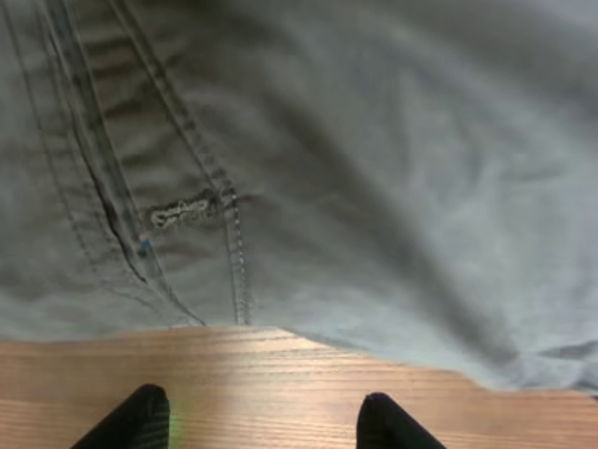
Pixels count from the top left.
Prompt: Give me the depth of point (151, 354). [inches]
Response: 9.3 inches, roughly.

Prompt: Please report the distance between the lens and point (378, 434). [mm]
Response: I'd say 80 millimeters.

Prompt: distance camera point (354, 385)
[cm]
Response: Somewhere near 25.3 centimeters.

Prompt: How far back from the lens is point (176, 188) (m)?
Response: It's roughly 0.136 meters from the lens.

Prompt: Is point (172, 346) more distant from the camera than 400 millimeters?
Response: No.

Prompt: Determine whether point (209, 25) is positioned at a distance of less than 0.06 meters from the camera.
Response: No.

